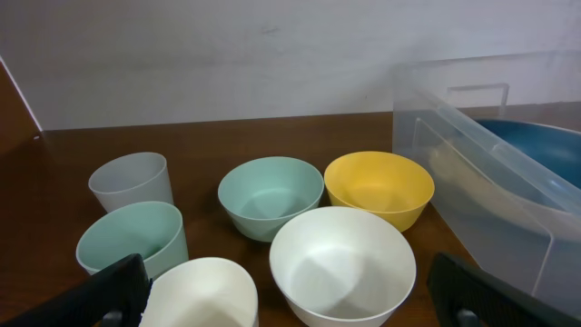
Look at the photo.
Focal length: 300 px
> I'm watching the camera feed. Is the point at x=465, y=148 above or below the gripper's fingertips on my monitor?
Above
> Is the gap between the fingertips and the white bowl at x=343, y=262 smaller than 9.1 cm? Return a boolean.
False
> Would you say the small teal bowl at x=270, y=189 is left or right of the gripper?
Left
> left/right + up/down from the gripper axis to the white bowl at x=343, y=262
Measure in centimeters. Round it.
5 cm right; 14 cm down
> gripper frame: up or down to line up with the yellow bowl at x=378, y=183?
Down
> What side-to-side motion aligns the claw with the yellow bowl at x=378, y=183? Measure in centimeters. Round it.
11 cm right
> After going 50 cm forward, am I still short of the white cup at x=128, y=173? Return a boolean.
False
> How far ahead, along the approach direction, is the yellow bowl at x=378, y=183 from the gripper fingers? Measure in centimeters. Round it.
27 cm
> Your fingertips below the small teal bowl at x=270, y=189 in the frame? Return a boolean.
True
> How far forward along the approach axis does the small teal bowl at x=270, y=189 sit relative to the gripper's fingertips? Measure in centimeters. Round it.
27 cm
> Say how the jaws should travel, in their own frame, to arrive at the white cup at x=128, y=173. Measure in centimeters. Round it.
19 cm left; 9 cm down; 22 cm forward
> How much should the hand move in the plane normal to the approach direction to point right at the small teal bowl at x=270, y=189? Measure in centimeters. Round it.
3 cm left; 13 cm down
